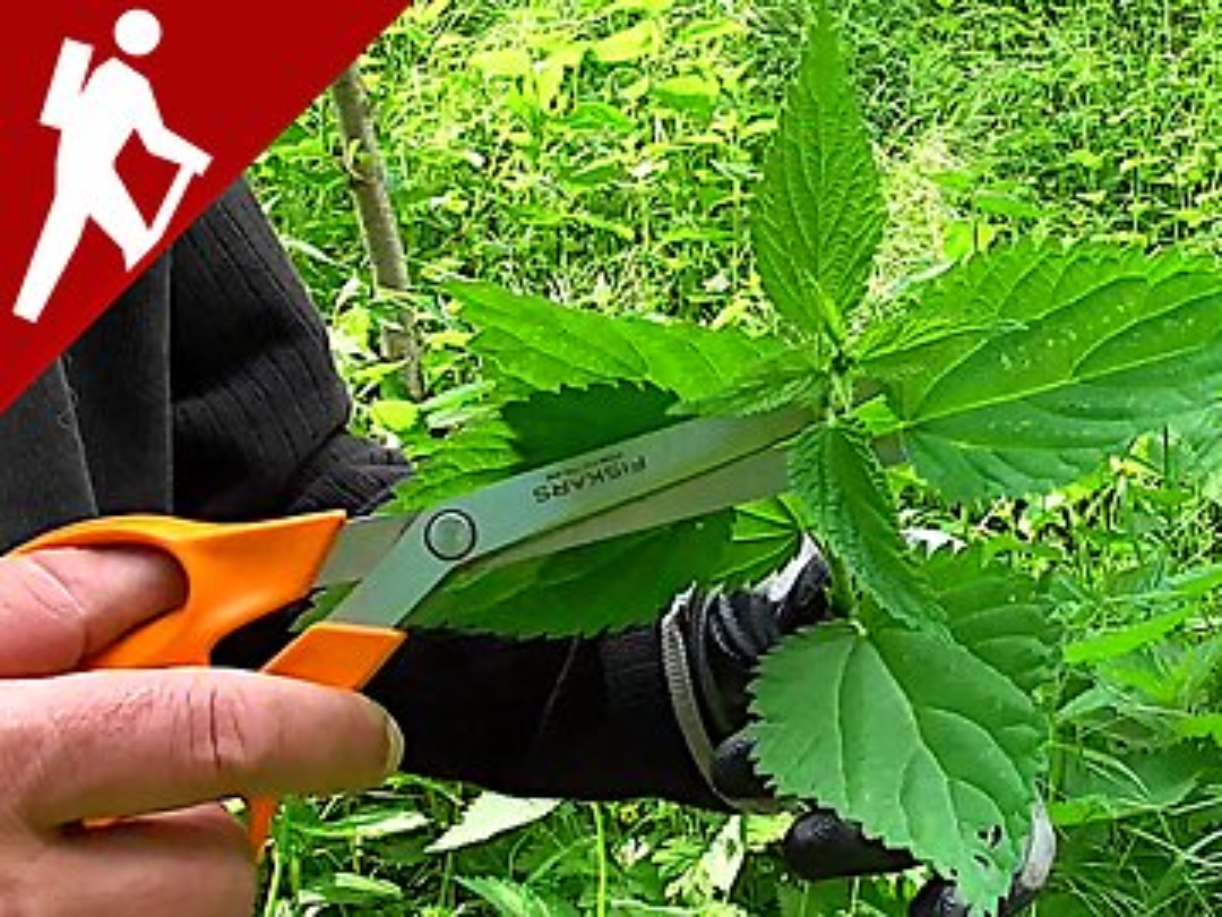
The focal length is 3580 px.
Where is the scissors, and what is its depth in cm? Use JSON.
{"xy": [426, 551], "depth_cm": 72.5}
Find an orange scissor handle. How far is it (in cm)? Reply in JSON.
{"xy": [235, 602], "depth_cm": 73.9}
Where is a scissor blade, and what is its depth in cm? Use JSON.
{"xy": [544, 507], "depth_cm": 71.2}
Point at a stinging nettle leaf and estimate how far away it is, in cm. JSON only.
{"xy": [1077, 361], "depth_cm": 69.1}
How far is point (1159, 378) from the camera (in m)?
0.69
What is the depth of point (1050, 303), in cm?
68.9
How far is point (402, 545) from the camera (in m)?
0.73
